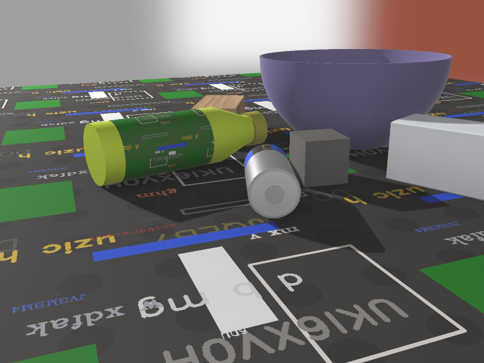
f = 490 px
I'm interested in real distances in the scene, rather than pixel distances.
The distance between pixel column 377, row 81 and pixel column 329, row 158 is 3.3 inches.
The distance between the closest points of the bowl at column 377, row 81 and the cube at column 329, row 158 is 1.2 inches.
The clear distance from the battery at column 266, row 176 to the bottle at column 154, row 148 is 1.9 inches.
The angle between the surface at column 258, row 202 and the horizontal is 90 degrees.
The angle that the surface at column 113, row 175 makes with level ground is 60 degrees.
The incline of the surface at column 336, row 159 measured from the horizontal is 90 degrees.
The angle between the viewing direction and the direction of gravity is 71 degrees.
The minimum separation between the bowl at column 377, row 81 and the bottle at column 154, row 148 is 0.9 inches.
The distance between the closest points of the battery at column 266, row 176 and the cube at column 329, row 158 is 0.4 inches.
